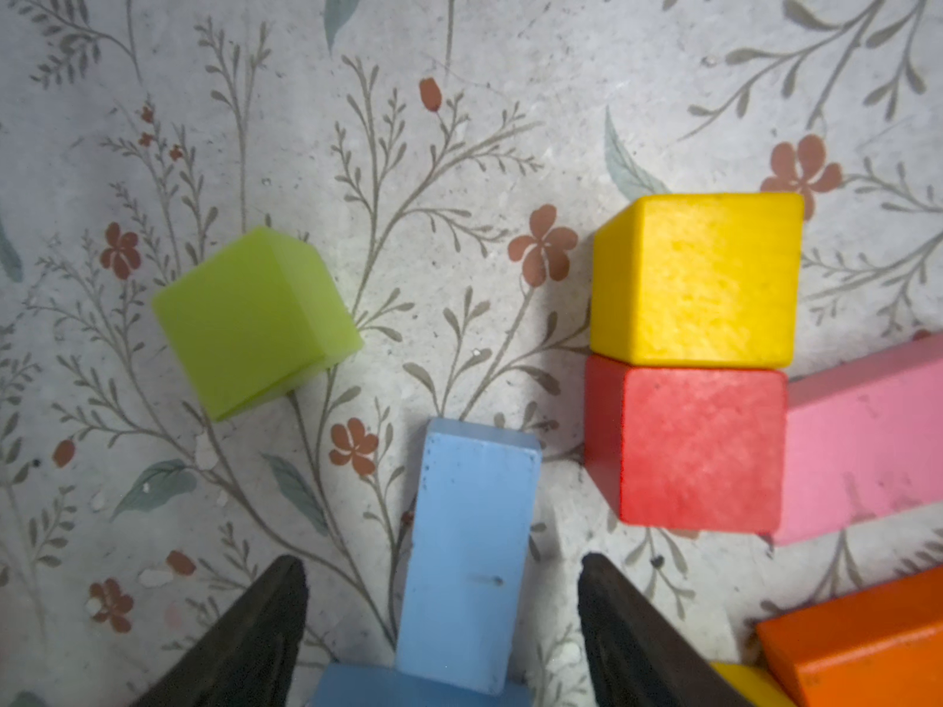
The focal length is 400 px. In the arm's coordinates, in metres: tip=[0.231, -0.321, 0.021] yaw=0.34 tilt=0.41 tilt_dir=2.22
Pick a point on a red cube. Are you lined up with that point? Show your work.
Red cube: at (692, 440)
Going straight down, the gripper lands at: (454, 561)
Error right in the picture ≈ 0.050 m
Error up in the picture ≈ 0.034 m
Picture right, in the arm's axes = (cos(yaw), sin(yaw)) = (cos(0.34), sin(0.34)) = (0.943, 0.333)
Picture up, in the arm's axes = (-sin(yaw), cos(yaw)) = (-0.333, 0.943)
Move = error right · picture right + error up · picture up = 0.050 · (0.943, 0.333) + 0.034 · (-0.333, 0.943) = (0.036, 0.049) m
New position = tip + move = (0.231, -0.321) + (0.036, 0.049) = (0.267, -0.272) m
Distance to move = √(0.036² + 0.049²) = 0.061 m
Lined up (within 0.02 m)? 0.061 ≥ 0.02, so no
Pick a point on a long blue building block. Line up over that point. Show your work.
Long blue building block: at (471, 552)
Going straight down, the gripper lands at: (454, 561)
Error right in the picture ≈ 0.004 m
Error up in the picture ≈ 0.002 m
Picture right, in the arm's axes = (cos(yaw), sin(yaw)) = (cos(0.34), sin(0.34)) = (0.943, 0.333)
Picture up, in the arm's axes = (-sin(yaw), cos(yaw)) = (-0.333, 0.943)
Move = error right · picture right + error up · picture up = 0.004 · (0.943, 0.333) + 0.002 · (-0.333, 0.943) = (0.003, 0.003) m
New position = tip + move = (0.231, -0.321) + (0.003, 0.003) = (0.234, -0.318) m
Distance to move = √(0.003² + 0.003²) = 0.004 m
Lined up to begin with (within 0.02 m)? 0.004 < 0.02, so yes
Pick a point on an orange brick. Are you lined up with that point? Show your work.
Orange brick: at (904, 643)
Going straight down, the gripper lands at: (454, 561)
Error right in the picture ≈ 0.102 m
Error up in the picture ≈ -0.012 m
Picture right, in the arm's axes = (cos(yaw), sin(yaw)) = (cos(0.34), sin(0.34)) = (0.943, 0.333)
Picture up, in the arm's axes = (-sin(yaw), cos(yaw)) = (-0.333, 0.943)
Move = error right · picture right + error up · picture up = 0.102 · (0.943, 0.333) + (-0.012) · (-0.333, 0.943) = (0.100, 0.023) m
New position = tip + move = (0.231, -0.321) + (0.100, 0.023) = (0.331, -0.298) m
Distance to move = √(0.100² + 0.023²) = 0.103 m
Lined up (within 0.02 m)? 0.103 ≥ 0.02, so no
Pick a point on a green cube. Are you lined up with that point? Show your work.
Green cube: at (256, 319)
Going straight down, the gripper lands at: (454, 561)
Error right in the picture ≈ -0.041 m
Error up in the picture ≈ 0.057 m
Picture right, in the arm's axes = (cos(yaw), sin(yaw)) = (cos(0.34), sin(0.34)) = (0.943, 0.333)
Picture up, in the arm's axes = (-sin(yaw), cos(yaw)) = (-0.333, 0.943)
Move = error right · picture right + error up · picture up = -0.041 · (0.943, 0.333) + 0.057 · (-0.333, 0.943) = (-0.058, 0.040) m
New position = tip + move = (0.231, -0.321) + (-0.058, 0.040) = (0.173, -0.281) m
Distance to move = √((-0.058)² + 0.040²) = 0.070 m
Lined up (within 0.02 m)? 0.070 ≥ 0.02, so no
